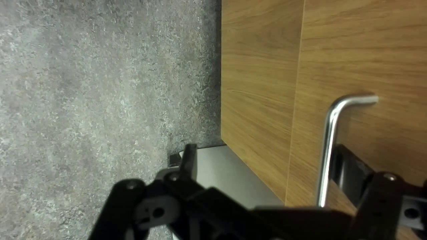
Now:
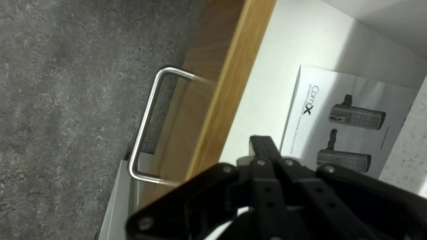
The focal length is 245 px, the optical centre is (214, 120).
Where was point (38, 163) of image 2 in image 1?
[90, 196]
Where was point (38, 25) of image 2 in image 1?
[31, 61]
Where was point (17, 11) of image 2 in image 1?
[4, 55]
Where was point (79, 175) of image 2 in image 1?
hidden
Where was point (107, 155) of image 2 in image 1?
[151, 166]
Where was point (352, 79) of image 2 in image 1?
out of view
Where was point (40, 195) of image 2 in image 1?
hidden
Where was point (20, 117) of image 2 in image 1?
[54, 159]
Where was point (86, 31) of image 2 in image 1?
[81, 49]
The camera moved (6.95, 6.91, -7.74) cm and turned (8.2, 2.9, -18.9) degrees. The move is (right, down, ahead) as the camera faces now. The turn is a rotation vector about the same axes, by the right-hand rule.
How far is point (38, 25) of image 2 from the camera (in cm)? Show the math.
Same point in image 1: (31, 61)
Lens distortion: small
Corrected for the turn = (31, 61) rotated by (-8.2, -2.9, 18.9) degrees = (43, 38)
Disparity in y = 38 - 25 = 13 px
Pixels from centre = 38 - 120 = -82 px
Depth = (focal length · move down - pixels from centre · move ahead) / disparity = (245 · 6.91 - (-82) · (-7.74)) / 13 = (1692.95 - 634.68) / 13 = 1058.27 / 13 = 81.4 cm
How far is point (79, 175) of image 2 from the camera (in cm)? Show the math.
Same point in image 1: hidden, so can't triangulate
Depth ≈ 96.0 cm
